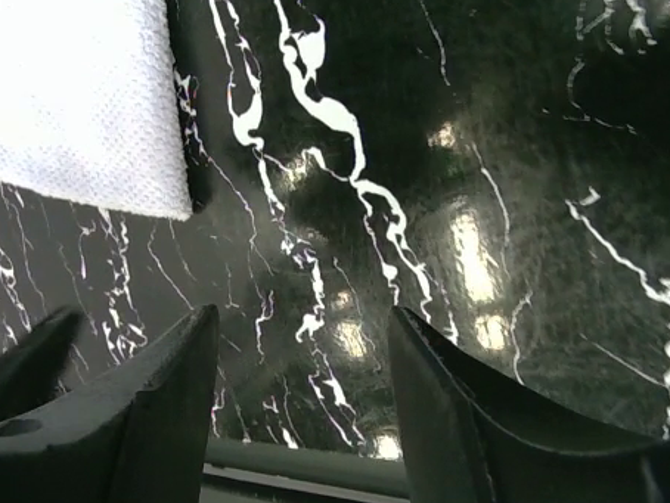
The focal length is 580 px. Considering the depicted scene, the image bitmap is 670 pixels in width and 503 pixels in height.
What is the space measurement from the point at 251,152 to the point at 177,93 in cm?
5.0

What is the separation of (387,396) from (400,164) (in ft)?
0.378

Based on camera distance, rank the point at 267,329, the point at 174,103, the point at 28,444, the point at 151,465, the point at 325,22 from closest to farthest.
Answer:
the point at 28,444, the point at 151,465, the point at 325,22, the point at 174,103, the point at 267,329

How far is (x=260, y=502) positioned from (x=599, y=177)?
286 mm

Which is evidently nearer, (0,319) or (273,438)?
(273,438)

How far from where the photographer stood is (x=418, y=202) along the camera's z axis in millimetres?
233

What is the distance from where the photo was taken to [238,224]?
28.8 centimetres

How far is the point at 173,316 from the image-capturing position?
0.344 metres

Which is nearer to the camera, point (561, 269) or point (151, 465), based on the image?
point (151, 465)

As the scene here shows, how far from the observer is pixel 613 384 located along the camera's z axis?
220 mm

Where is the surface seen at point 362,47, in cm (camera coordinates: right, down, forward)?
(1.0, -7.8, 22.0)

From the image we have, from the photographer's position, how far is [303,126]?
0.247 metres

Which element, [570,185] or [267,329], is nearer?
[570,185]

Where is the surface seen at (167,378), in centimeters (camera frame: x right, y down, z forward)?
(-2.8, 2.1, 9.6)

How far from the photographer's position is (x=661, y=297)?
7.85 inches

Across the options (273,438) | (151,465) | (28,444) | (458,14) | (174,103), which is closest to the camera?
(28,444)

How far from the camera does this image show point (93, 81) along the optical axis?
10.99 inches

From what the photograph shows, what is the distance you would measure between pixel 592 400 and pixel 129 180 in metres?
0.233

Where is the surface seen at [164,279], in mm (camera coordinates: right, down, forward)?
(-100, 16, 335)

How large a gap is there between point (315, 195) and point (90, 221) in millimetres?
172

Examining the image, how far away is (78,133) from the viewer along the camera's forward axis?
300 millimetres

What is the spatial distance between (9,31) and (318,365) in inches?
9.48

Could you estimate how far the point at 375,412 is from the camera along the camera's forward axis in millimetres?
288
